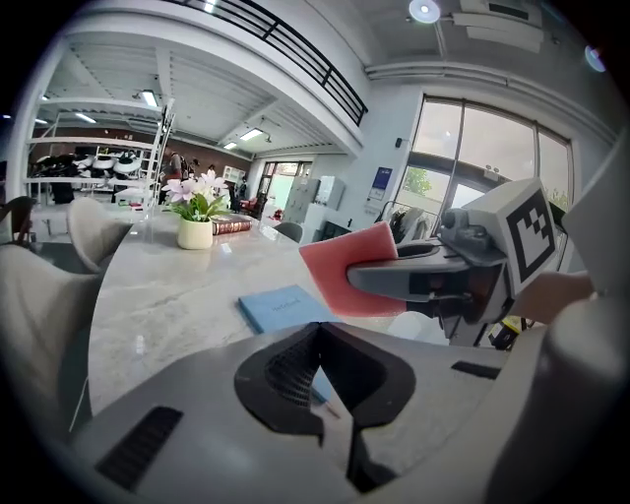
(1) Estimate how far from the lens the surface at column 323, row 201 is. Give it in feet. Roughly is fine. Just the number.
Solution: 10
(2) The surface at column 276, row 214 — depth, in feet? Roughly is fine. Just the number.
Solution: 15
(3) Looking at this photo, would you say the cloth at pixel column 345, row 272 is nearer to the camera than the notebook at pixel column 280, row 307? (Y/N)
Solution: Y
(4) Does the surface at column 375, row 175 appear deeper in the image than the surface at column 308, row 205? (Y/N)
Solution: N
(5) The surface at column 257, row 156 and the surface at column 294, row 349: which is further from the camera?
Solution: surface at column 257, row 156
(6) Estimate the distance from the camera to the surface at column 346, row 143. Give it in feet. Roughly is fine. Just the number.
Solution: 9
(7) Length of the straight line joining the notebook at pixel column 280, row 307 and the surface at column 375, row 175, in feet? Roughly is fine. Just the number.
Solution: 11
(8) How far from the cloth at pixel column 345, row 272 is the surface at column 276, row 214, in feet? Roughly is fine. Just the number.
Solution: 15
